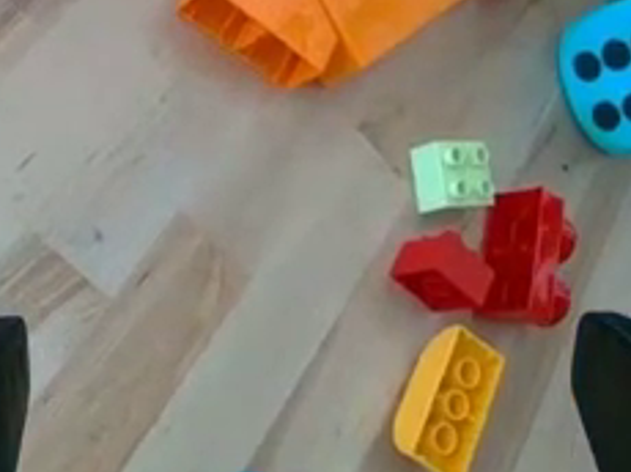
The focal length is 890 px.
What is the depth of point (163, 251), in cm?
36.0
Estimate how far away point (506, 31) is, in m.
0.482
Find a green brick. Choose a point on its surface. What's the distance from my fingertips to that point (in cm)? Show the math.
Where the fingertips would meet: at (309, 350), depth ≈ 11.0 cm
Green brick: at (448, 163), depth ≈ 41.8 cm
Ahead = object depth - fingertip depth = 41.8 - 11.0 = 30.8 cm
Right of the fingertips ≈ 9.4 cm
Down from the fingertips ≈ -3.4 cm
Total distance = sqrt(ahead^2 + right^2 + down^2) = sqrt(30.8^2 + 9.4^2 + (-3.4)^2) = 32.4 cm
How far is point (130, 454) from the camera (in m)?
0.338
